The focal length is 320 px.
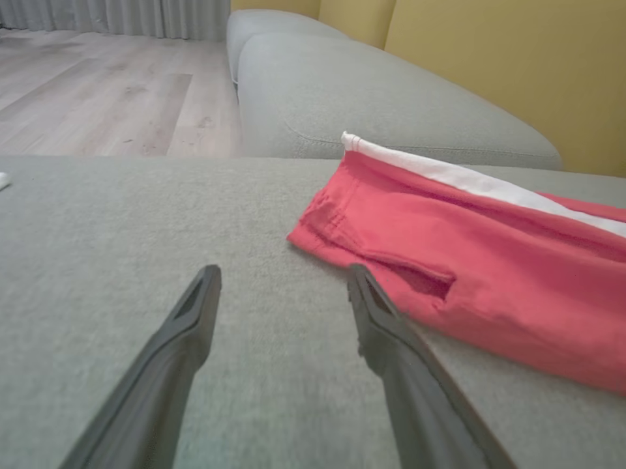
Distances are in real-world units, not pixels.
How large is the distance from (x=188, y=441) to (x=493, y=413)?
0.399ft

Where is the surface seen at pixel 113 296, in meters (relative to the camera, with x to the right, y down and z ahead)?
(-0.097, 0.030, 0.146)

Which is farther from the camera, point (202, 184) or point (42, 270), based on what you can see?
point (202, 184)

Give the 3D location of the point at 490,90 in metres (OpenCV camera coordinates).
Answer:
(0.450, -0.366, 0.859)

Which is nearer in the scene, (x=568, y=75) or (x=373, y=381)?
(x=373, y=381)

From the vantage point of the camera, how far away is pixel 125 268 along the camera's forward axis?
162mm

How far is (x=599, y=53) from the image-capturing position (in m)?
0.618

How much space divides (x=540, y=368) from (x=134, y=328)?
0.615 feet

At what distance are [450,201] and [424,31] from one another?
1.161m

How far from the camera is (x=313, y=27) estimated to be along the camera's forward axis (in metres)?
1.491

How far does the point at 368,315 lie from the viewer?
85 millimetres

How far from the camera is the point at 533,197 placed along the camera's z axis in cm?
23.4

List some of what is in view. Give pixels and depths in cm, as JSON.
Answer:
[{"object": "yellow backrest", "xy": [550, 71], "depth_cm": 71.0}, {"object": "garment", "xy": [503, 260], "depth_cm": 18.7}]

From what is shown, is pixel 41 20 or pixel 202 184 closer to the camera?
pixel 202 184

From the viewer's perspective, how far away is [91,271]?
156mm

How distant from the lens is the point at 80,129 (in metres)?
1.133

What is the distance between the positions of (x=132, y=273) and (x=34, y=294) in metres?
0.046

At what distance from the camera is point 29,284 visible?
144mm
